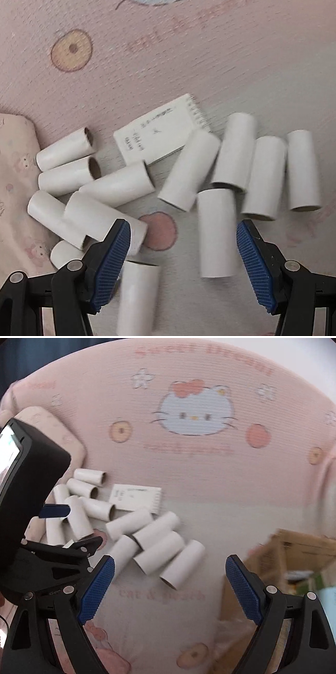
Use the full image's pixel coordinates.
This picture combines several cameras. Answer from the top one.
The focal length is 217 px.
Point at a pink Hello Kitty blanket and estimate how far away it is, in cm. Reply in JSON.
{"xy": [183, 50], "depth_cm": 30.0}
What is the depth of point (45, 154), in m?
0.285
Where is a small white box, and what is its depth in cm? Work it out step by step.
Pixel: (161, 134)
Edges: (120, 154), (200, 111)
Size in the image = sqrt((200 - 120)^2 + (154 - 111)^2) = 91 px
Actual size: about 13.9 cm
Distance from the camera = focal length * actual size / size in the image = 217 * 13.9 / 91 = 33.1 cm
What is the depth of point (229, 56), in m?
0.321
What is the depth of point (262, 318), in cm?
21.9
